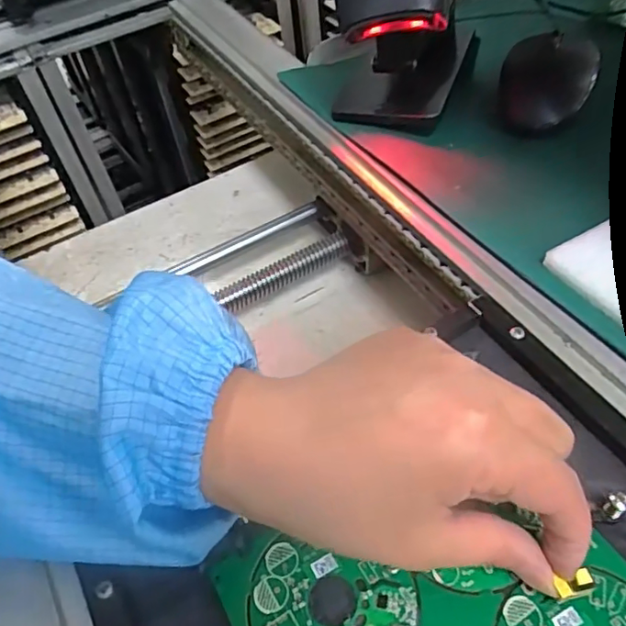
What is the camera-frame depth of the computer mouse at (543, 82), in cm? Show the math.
Opposite edges: (545, 32), (545, 132)
True span parallel to the image plane: about 7.0 cm
Span in the image = 132 - 32 = 100 px
Focal length: about 560 px
Distance from the camera = focal length * true span / span in the image = 560 * 7.0 / 100 = 39.2 cm
